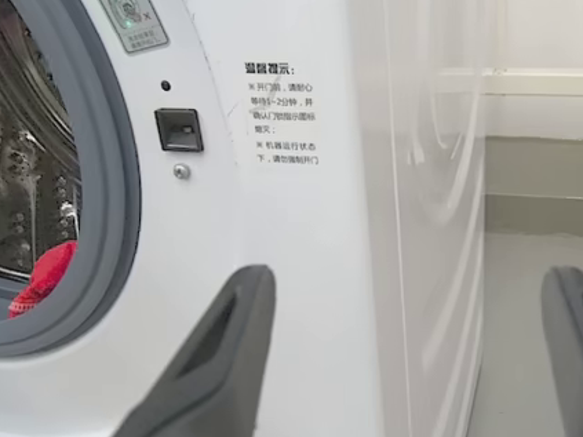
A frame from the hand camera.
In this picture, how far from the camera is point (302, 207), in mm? Around 307 millimeters.
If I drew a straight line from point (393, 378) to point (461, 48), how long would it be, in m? Approximately 0.249 meters.
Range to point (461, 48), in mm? About 477 millimeters.
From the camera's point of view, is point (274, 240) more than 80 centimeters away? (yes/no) No.
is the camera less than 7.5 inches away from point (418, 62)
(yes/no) No.
